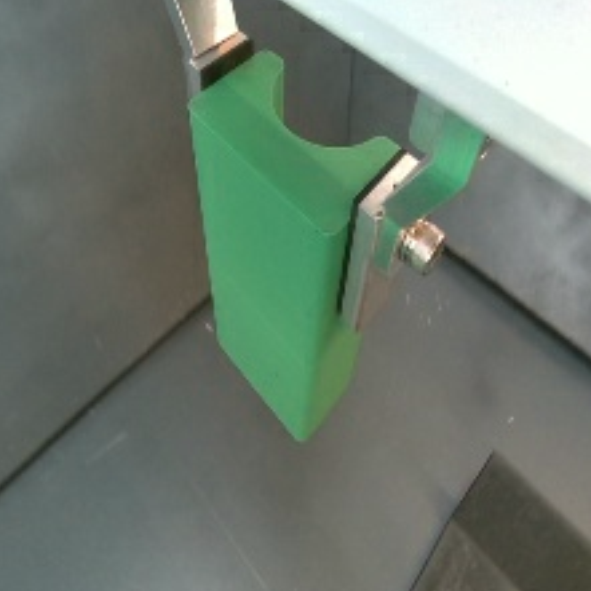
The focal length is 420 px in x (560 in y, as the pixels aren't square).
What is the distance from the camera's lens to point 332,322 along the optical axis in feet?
0.447

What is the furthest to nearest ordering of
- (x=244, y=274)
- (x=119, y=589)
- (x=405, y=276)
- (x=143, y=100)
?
1. (x=405, y=276)
2. (x=143, y=100)
3. (x=119, y=589)
4. (x=244, y=274)

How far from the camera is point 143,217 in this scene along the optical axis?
0.298 m

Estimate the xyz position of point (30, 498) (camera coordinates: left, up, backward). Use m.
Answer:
(0.170, -0.098, -0.254)

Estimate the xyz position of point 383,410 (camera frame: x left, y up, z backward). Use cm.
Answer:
(-6.2, -6.1, -29.8)

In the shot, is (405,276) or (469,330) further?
(405,276)

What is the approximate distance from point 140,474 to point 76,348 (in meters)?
0.078

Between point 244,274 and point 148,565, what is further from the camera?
point 148,565

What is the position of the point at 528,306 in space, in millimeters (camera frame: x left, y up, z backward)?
(-181, -6, -335)

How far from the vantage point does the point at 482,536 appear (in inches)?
9.81

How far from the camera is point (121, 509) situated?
0.835ft

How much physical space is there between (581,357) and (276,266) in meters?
0.301

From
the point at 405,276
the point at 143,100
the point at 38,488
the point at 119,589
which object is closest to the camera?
the point at 119,589

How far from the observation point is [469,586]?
240mm

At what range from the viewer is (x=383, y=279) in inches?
4.74

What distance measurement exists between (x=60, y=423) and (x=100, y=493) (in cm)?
4.6

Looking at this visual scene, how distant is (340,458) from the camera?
279 mm

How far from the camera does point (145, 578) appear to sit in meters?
0.237

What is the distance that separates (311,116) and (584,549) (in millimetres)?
305

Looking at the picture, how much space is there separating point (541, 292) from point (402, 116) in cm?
16.1

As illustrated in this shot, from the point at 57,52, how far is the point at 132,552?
0.245 m

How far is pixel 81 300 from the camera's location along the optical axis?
0.903ft

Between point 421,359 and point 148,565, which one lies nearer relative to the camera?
point 148,565
